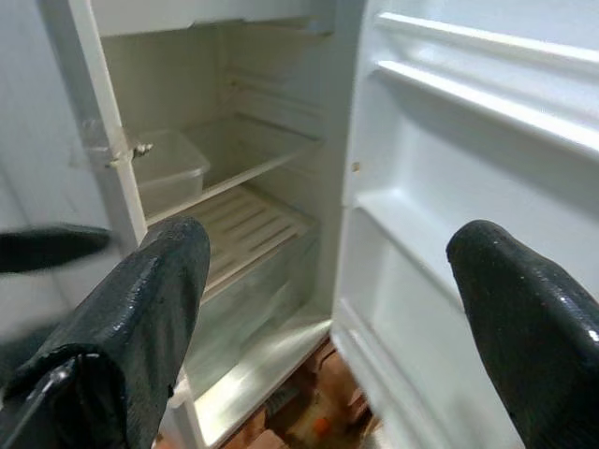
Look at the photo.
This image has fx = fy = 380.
Tell me the distance from the camera to the surface at (527, 341). 71 mm
Estimate, in the real 3D scene, the distance from the surface at (284, 377) to the surface at (190, 21). 584 mm
How far away does the surface at (112, 110) sit from the point where this was shot? 253 mm
In terms of depth, which comes first from the camera: the surface at (321, 31) or the surface at (190, 21)? the surface at (190, 21)
How far does the surface at (580, 313) lie from the point of view of this shot? 63 mm
